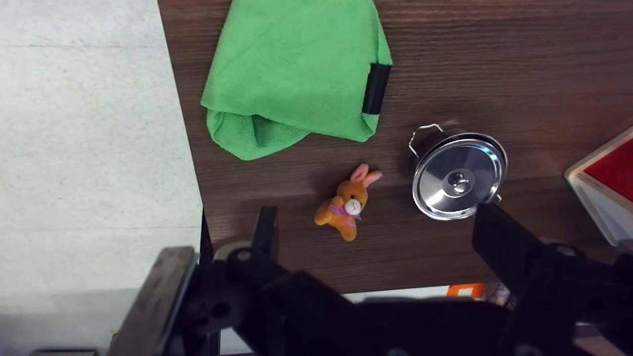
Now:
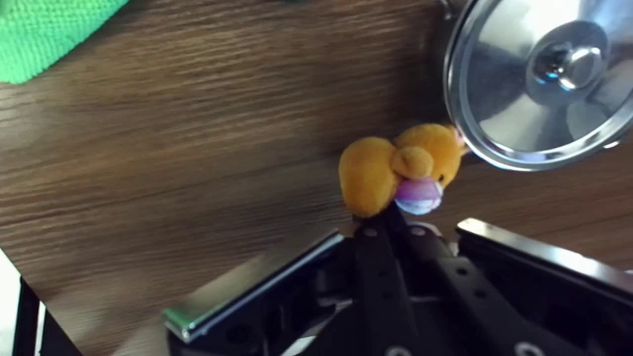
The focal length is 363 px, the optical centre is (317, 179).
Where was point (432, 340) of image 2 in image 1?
on the gripper
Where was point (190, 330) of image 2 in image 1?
on the gripper
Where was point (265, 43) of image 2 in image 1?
[348, 155]
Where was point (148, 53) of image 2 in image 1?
[299, 155]
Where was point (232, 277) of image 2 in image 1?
on the gripper
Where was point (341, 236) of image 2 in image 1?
on the gripper
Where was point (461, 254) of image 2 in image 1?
on the gripper
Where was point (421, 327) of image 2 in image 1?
on the gripper
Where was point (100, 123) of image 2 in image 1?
[270, 179]
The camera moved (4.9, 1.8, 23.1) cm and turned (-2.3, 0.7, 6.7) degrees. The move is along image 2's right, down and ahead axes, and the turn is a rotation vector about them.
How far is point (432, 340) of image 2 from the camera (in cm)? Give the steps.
In image 1: it moves with the camera, so can't triangulate
Depth by eye ~ 8.2 cm
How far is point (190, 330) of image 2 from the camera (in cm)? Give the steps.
In image 1: it moves with the camera, so can't triangulate
Depth by eye ~ 8.2 cm
